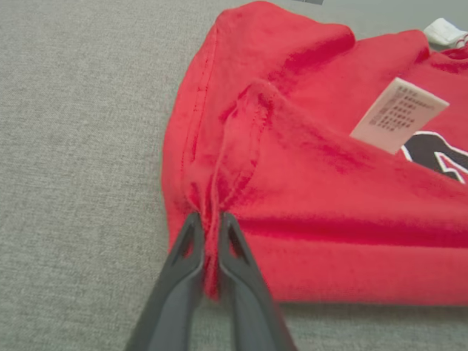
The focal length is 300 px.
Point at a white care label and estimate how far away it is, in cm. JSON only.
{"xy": [398, 114], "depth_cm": 13.4}
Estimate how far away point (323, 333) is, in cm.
11.9
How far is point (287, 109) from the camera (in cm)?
15.6
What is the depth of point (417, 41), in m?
0.226
